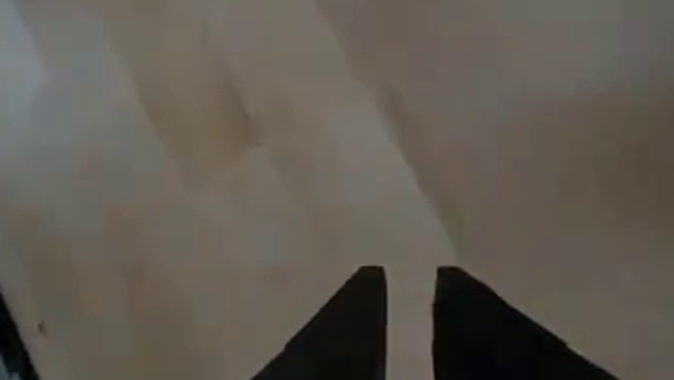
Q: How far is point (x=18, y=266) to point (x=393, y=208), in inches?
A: Approximately 8.5in
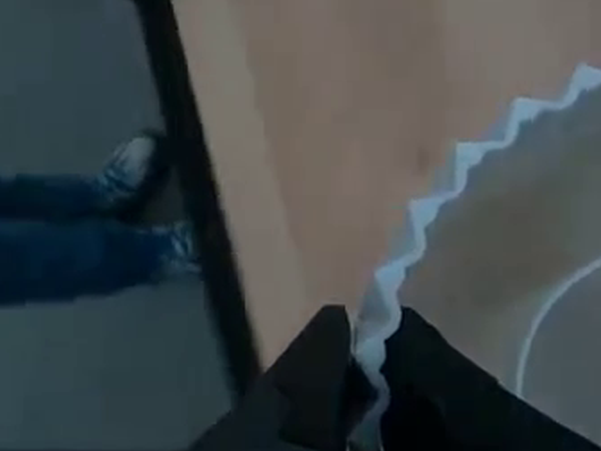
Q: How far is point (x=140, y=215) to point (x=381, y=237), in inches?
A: Approximately 36.0in
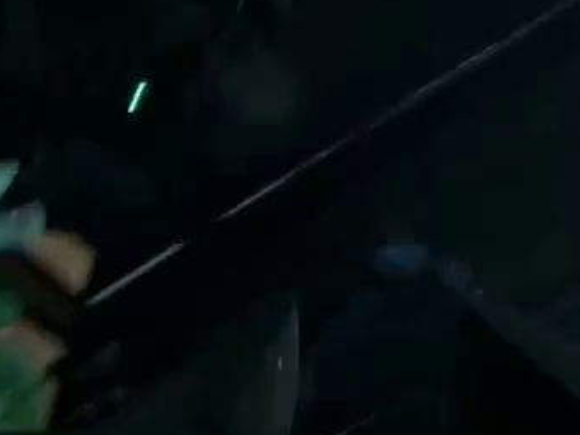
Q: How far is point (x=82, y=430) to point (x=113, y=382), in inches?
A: Approximately 3.0in
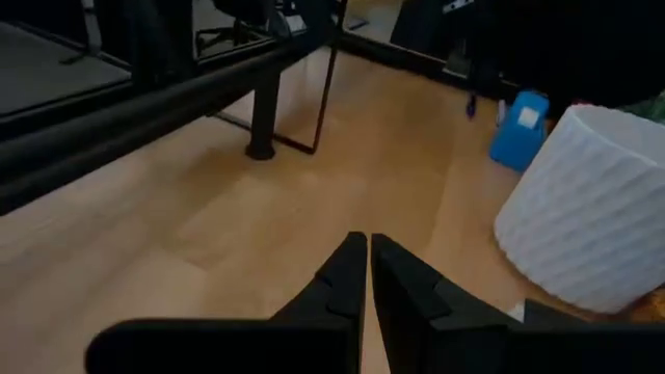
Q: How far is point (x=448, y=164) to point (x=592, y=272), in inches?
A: Approximately 7.6in
